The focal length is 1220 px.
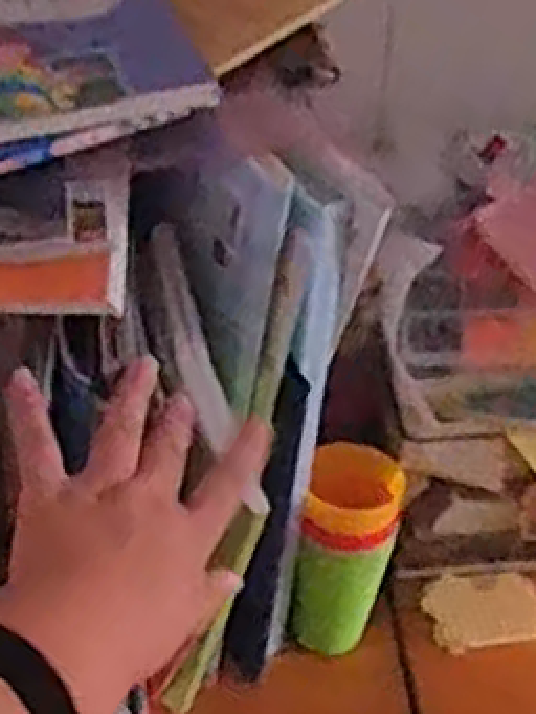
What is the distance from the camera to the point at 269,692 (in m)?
0.722

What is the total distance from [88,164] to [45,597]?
255 millimetres

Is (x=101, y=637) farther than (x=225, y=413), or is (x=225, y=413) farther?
(x=225, y=413)

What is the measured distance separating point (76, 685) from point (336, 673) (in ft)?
1.257

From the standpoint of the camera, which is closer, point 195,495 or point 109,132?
point 195,495

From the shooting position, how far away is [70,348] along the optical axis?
1.775 ft

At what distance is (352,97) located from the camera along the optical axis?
83.5cm

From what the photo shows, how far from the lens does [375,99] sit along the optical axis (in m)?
0.844

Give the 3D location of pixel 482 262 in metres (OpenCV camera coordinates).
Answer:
(0.122, -0.052, 0.727)

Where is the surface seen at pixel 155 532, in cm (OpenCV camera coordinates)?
(-4.4, 6.9, 47.2)

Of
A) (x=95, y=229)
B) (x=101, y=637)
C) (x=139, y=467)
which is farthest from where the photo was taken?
(x=95, y=229)

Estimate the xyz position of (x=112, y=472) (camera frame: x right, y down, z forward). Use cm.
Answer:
(-6.3, 4.6, 49.0)

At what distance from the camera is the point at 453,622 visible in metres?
0.763

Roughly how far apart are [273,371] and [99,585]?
20.1cm

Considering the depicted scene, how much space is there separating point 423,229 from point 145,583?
1.208 ft

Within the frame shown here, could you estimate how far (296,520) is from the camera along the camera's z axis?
0.662 meters

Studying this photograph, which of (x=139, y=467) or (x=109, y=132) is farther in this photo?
(x=109, y=132)

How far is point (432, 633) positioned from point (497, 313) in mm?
204

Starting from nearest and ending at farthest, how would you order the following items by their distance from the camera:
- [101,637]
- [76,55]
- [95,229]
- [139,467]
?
[101,637], [139,467], [95,229], [76,55]

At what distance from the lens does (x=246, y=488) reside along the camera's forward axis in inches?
20.65

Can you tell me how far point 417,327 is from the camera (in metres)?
0.695

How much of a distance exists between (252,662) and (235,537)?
0.724ft

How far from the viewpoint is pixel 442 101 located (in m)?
0.865
